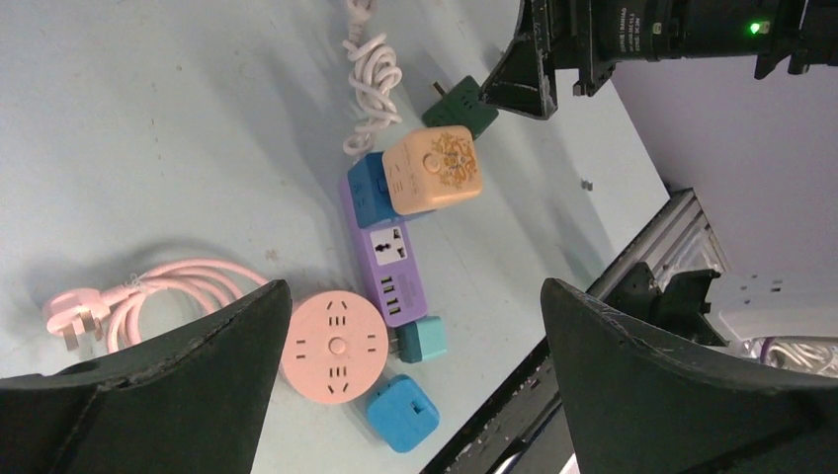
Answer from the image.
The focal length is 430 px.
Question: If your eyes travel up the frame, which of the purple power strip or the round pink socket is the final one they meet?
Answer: The purple power strip.

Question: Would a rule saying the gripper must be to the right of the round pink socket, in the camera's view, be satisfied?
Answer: Yes.

